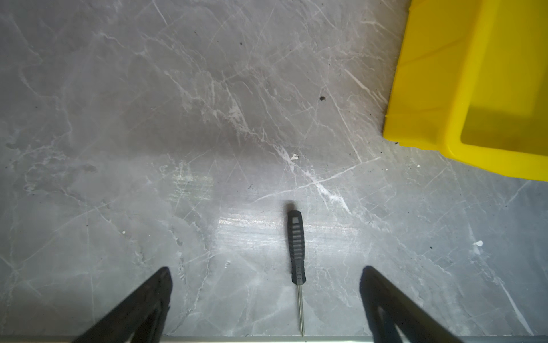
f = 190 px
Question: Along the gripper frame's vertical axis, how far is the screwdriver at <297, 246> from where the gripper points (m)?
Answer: Down: 0.061 m

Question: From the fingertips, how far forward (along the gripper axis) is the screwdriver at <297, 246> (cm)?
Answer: 7.4 cm

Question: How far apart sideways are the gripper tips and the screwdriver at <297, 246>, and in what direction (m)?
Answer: Right: 0.027 m

